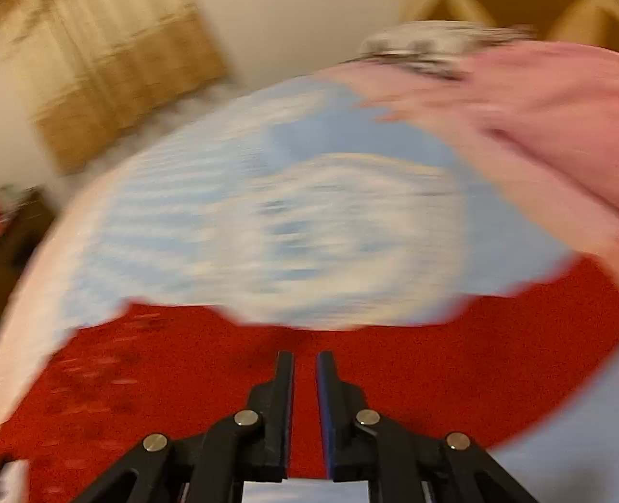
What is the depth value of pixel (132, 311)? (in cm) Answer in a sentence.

Along the camera's viewing axis, pixel (132, 311) is 35.5 cm out.

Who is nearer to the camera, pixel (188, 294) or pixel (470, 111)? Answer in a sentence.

Looking at pixel (188, 294) and pixel (470, 111), what sits nearer the lens is pixel (188, 294).

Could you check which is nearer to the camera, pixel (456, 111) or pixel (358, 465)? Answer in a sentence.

When pixel (456, 111) and pixel (358, 465) are compared by distance to the camera, the closer is pixel (358, 465).

